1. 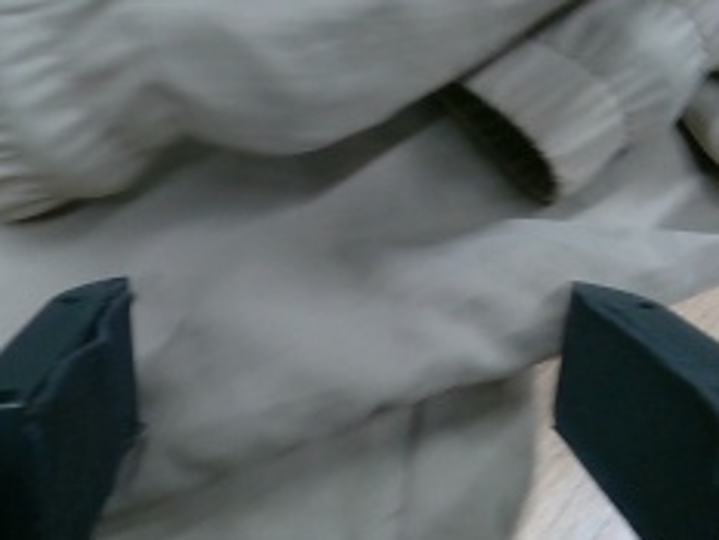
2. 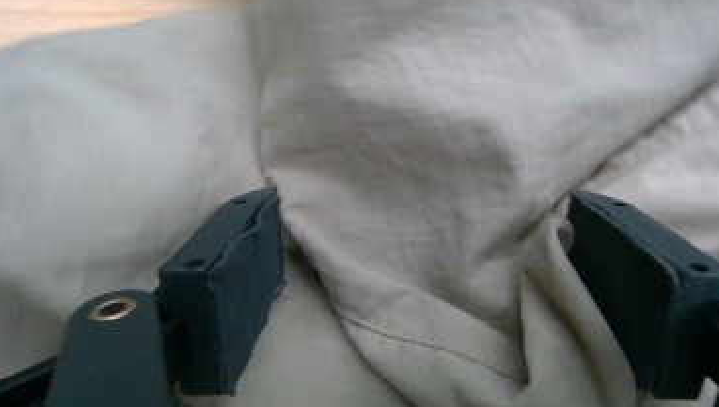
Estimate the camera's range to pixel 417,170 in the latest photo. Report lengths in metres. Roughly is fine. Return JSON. {"value_m": 0.10}
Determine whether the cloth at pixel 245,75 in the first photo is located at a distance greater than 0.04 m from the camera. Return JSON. {"value": true}
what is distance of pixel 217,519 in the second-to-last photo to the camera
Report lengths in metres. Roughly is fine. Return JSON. {"value_m": 0.09}
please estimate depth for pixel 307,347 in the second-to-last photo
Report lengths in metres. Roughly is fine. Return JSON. {"value_m": 0.10}
